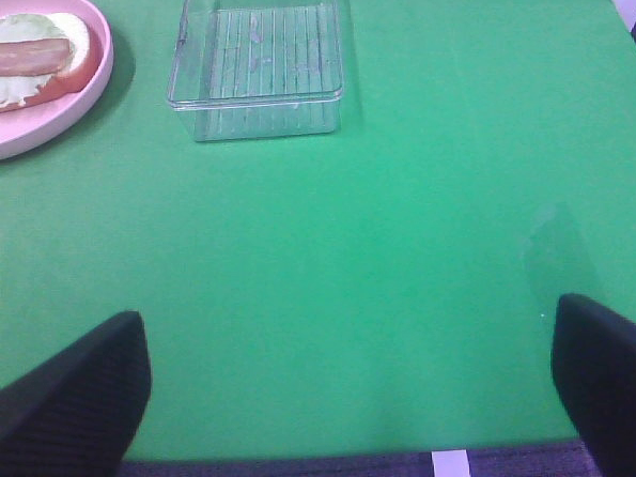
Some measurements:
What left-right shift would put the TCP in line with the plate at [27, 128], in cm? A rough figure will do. 25 centimeters to the left
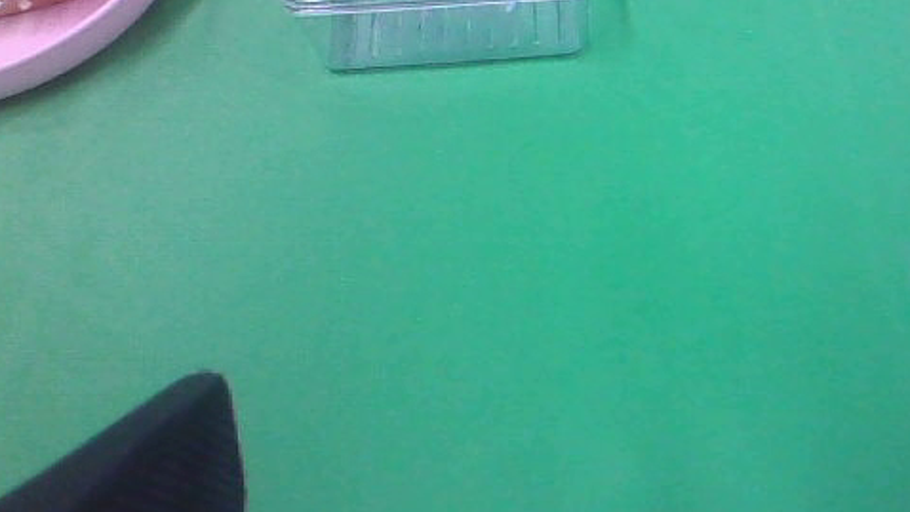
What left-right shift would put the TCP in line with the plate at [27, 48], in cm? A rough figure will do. 25 centimeters to the left
